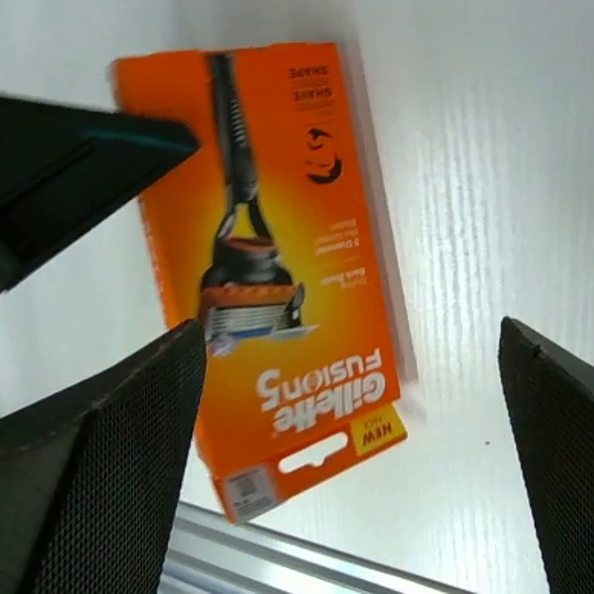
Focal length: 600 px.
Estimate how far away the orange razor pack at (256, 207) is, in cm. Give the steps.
Real size ≈ 19.0 cm
Opposite edges: (221, 52), (318, 481)
Size in the image = √((318 - 221)² + (481 - 52)²) = 440 px
Depth = focal length · real size / size in the image = 600 · 19.0 / 440 = 25.9 cm
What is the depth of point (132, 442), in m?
0.099
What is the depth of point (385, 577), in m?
0.343
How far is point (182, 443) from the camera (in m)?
0.127
